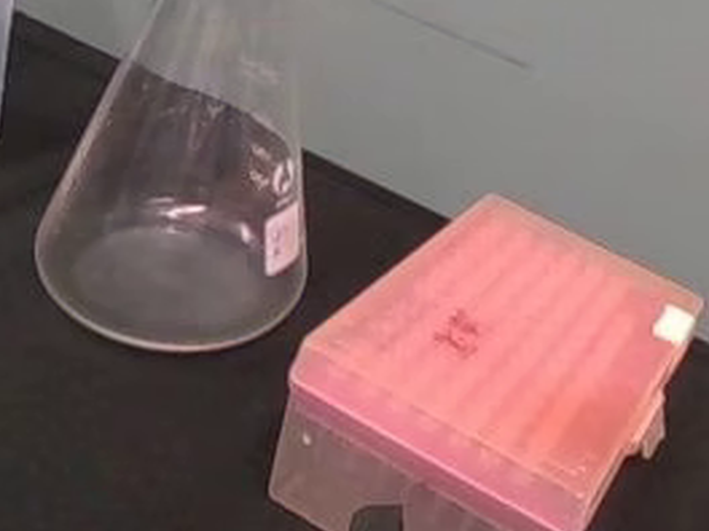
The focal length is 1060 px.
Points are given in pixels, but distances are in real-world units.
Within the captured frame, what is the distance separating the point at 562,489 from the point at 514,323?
0.064m

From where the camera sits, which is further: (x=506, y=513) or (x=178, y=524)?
(x=178, y=524)

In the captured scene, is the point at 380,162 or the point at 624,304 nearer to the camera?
the point at 624,304

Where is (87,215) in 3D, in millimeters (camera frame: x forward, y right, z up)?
(336, -78, 16)

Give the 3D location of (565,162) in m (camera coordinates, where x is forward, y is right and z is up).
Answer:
(0.708, 0.143, 0.070)

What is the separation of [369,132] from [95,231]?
460 mm

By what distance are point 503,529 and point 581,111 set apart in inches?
18.40

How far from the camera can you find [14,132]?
0.435 metres

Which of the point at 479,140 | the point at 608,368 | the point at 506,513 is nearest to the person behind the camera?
the point at 506,513

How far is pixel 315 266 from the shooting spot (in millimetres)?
402

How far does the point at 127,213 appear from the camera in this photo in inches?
12.98

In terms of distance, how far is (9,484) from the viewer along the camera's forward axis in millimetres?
298

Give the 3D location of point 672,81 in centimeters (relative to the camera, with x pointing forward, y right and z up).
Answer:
(64.7, 20.2, 11.7)

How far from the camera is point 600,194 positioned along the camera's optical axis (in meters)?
0.705

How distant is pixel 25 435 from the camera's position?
1.026 feet

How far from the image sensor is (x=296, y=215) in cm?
34.6

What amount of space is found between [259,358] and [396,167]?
0.439 meters

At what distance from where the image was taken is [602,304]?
325mm

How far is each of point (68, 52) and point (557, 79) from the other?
32.1cm

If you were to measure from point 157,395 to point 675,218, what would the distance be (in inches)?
17.60

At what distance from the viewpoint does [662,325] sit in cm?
32.2

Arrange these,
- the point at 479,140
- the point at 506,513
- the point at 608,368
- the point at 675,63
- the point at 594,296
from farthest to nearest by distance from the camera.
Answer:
1. the point at 479,140
2. the point at 675,63
3. the point at 594,296
4. the point at 608,368
5. the point at 506,513
